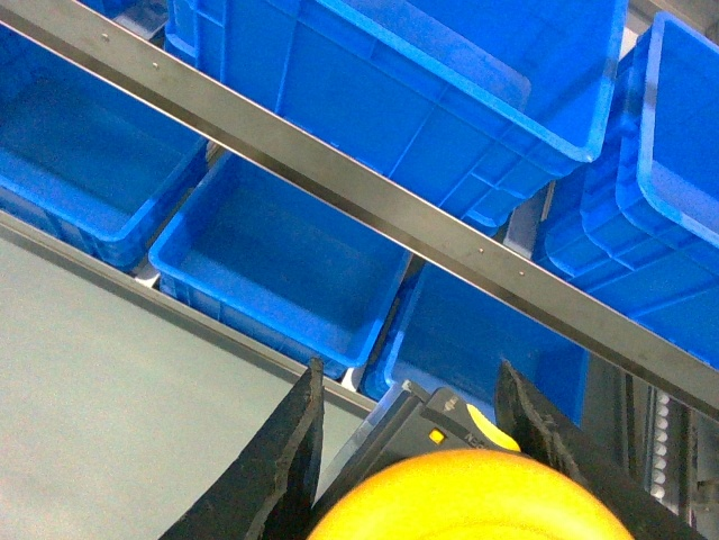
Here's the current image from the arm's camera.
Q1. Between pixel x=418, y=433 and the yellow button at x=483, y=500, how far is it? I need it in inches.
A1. 1.0 inches

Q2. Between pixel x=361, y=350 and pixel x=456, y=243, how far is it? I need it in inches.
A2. 14.4 inches

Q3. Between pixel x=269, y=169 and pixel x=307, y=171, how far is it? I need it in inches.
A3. 2.2 inches

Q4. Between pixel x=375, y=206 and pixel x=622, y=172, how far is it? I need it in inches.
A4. 10.2 inches

